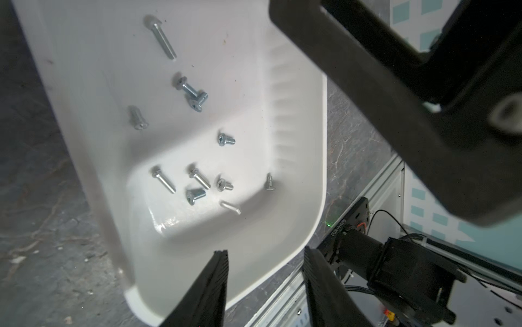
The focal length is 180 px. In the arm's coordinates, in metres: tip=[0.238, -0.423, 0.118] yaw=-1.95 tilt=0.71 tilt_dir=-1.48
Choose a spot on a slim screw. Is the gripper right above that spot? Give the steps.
Slim screw: pixel (223, 140)
Where the gripper would land: (201, 202)
Error right in the picture ~ 0.023 m
Error up in the picture ~ 0.053 m
Picture right, in the arm's axes = (cos(yaw), sin(yaw)) = (cos(-1.95), sin(-1.95)) = (-0.370, -0.929)
Picture up, in the arm's axes = (-sin(yaw), cos(yaw)) = (0.929, -0.370)
Move = error right * picture right + error up * picture up = 0.023 * (-0.370, -0.929) + 0.053 * (0.929, -0.370) = (0.041, -0.041) m
Target = tip + move = (0.238, -0.423) + (0.041, -0.041) = (0.279, -0.464) m
Distance to move = sqrt(0.041**2 + (-0.041)**2) = 0.058 m
Lined up (within 0.02 m)? 0.058 >= 0.02, so no
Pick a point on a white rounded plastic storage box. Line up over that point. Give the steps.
White rounded plastic storage box: pixel (106, 68)
Where the gripper would land: (201, 202)
Error right in the picture ~ -0.057 m
Error up in the picture ~ 0.100 m
Picture right, in the arm's axes = (cos(yaw), sin(yaw)) = (cos(-1.95), sin(-1.95)) = (-0.370, -0.929)
Picture up, in the arm's axes = (-sin(yaw), cos(yaw)) = (0.929, -0.370)
Move = error right * picture right + error up * picture up = -0.057 * (-0.370, -0.929) + 0.100 * (0.929, -0.370) = (0.114, 0.016) m
Target = tip + move = (0.238, -0.423) + (0.114, 0.016) = (0.352, -0.407) m
Distance to move = sqrt(0.114**2 + 0.016**2) = 0.115 m
Lined up already (within 0.02 m)? 0.115 >= 0.02, so no
